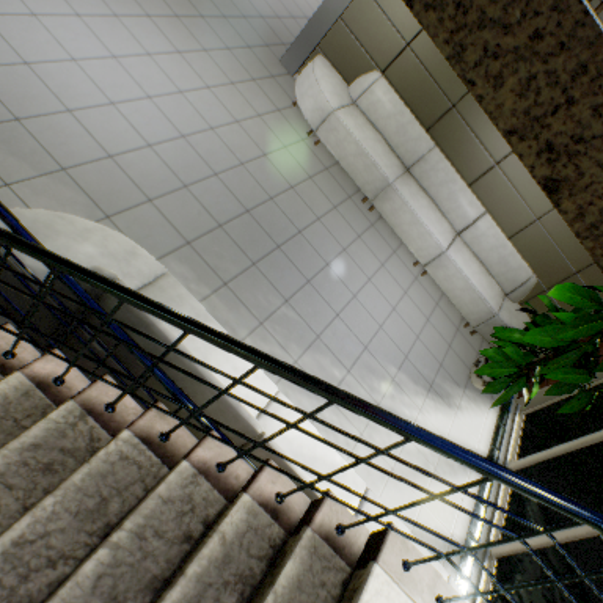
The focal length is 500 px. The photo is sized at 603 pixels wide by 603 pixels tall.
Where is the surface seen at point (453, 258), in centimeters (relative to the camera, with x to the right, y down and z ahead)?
(220, -61, 701)

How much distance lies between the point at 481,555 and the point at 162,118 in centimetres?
579

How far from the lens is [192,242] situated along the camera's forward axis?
496 centimetres

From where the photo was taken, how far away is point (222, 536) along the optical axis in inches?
86.1

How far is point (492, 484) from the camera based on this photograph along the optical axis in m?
5.89

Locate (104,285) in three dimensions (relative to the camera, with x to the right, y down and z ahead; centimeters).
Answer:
(-81, -6, 227)

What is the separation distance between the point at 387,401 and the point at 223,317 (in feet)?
6.79

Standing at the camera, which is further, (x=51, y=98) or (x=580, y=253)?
(x=580, y=253)

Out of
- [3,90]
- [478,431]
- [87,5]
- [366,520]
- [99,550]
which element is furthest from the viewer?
[478,431]

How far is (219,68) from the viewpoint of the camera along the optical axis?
22.2 ft

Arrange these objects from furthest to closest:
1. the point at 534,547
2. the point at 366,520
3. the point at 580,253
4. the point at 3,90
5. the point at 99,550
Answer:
the point at 580,253 → the point at 534,547 → the point at 3,90 → the point at 366,520 → the point at 99,550

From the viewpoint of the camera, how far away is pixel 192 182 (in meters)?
5.38

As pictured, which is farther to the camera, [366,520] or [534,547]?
[534,547]

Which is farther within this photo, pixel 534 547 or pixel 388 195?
pixel 388 195

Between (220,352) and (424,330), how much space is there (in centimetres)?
379

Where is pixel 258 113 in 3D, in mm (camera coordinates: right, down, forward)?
(-501, -2404, 6822)

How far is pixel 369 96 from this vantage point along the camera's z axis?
286 inches

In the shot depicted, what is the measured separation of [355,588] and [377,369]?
11.9 ft

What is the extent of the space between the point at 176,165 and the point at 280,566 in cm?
425

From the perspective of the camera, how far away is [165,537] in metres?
2.23

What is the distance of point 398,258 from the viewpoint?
7.23m

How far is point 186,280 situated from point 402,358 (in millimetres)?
2814

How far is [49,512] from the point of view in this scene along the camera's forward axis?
2.20 metres
